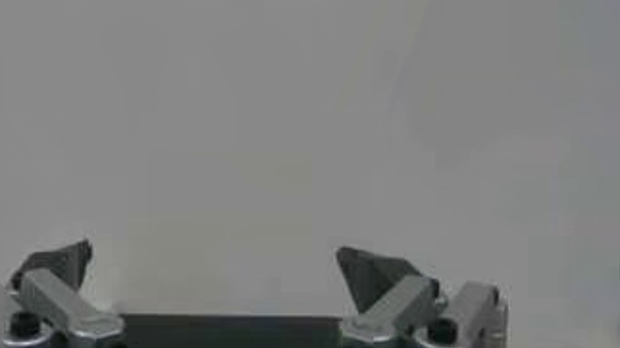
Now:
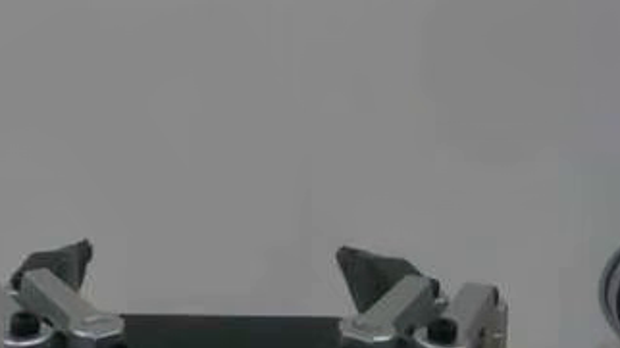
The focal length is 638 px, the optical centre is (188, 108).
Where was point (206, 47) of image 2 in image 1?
[233, 21]
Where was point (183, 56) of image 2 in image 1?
[210, 30]
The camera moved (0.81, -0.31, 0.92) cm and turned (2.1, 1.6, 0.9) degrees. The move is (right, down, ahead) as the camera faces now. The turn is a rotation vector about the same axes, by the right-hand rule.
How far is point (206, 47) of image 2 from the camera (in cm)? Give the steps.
Match in image 1: (233, 21)
Lens distortion: small
Corrected for the turn = (233, 21) rotated by (-2.1, -1.6, -0.9) degrees = (214, 44)
Parallax in x = 214 − 206 = 8 px, too small to triangulate
Depth by eye ≈ 71.2 cm
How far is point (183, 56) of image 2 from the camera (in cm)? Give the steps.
Match in image 1: (210, 30)
Lens distortion: small
Corrected for the turn = (210, 30) rotated by (-2.1, -1.6, -0.9) degrees = (191, 53)
Parallax in x = 191 − 183 = 8 px, too small to triangulate
Depth by eye ≈ 71.9 cm
